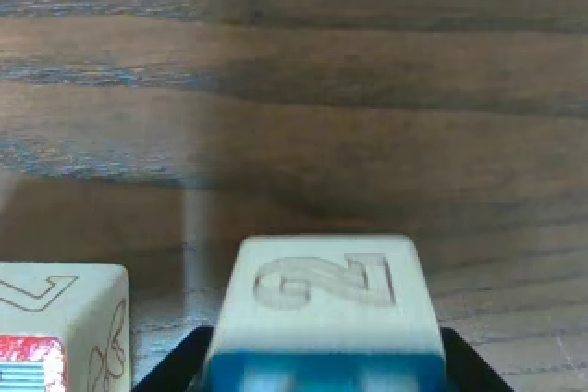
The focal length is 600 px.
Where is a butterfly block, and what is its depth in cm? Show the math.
Position in the image: (324, 374)
Edge pixels: (209, 356), (442, 356)
Size in the image = 442 - 209 = 233 px
Physical size: about 2.9 cm
Depth = focal length * physical size / size in the image = 600 * 2.9 / 233 = 7.5 cm
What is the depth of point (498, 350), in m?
0.115
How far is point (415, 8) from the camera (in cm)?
10.6
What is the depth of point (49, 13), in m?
0.104
